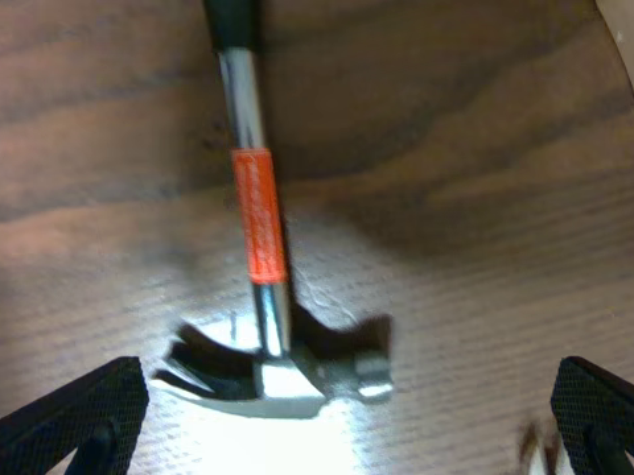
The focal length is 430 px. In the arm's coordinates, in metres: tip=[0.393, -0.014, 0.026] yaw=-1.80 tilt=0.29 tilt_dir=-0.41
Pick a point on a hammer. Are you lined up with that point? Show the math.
Hammer: pixel (278, 383)
Going straight down, the gripper lands at: (339, 331)
Offset right in the image ~ -0.017 m
Offset up in the image ~ -0.010 m
Image right, in the arm's axes = (cos(yaw), sin(yaw)) = (cos(-1.80), sin(-1.80)) = (-0.227, -0.974)
Image up, in the arm's axes = (-sin(yaw), cos(yaw)) = (0.974, -0.227)
Move = offset right * image right + offset up * image up = -0.017 * (-0.227, -0.974) + (-0.010) * (0.974, -0.227) = (-0.006, 0.019) m
Goal = tip + move = (0.393, -0.014) + (-0.006, 0.019) = (0.387, 0.005) m
Length of the move = sqrt((-0.006)**2 + 0.019**2) = 0.01992 m
Lined up (within 0.02 m)? 0.01992 < 0.02, so yes
